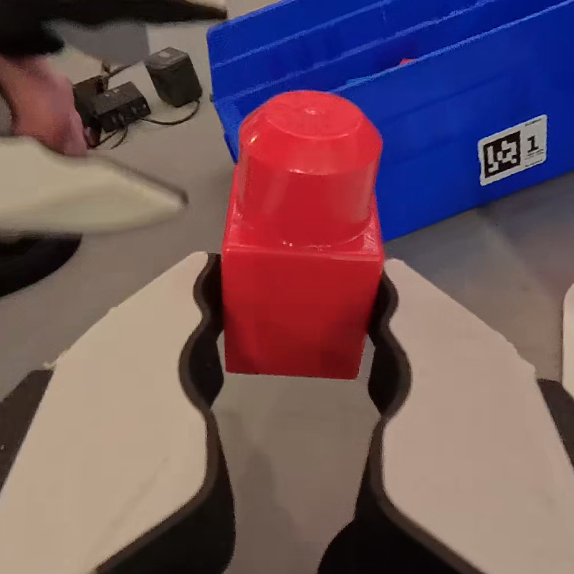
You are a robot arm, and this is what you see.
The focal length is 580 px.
Prompt: Say which is nearer to the lens: the red block at 299,280 or the grey worktop at 534,228.
Response: The red block.

Prompt: distance camera the spot at pixel 446,24
In cm, please.
Response: Approx. 47.3 cm.

Prompt: How big is the depth gap between the spot at pixel 171,302 and the spot at pixel 451,469 (cm)?
Response: Approx. 3.3 cm.

Prompt: Say which is nearer to the lens: the spot at pixel 461,484 or the spot at pixel 406,44.
Response: The spot at pixel 461,484.

Prompt: If you stretched a string from the grey worktop at 534,228 straight to the red block at 299,280, how long would it be (cm)?
Response: Approx. 24.8 cm.

Prompt: Tell me the distance between the camera and the spot at pixel 460,339. In cm, please.
Response: Approx. 9.9 cm.

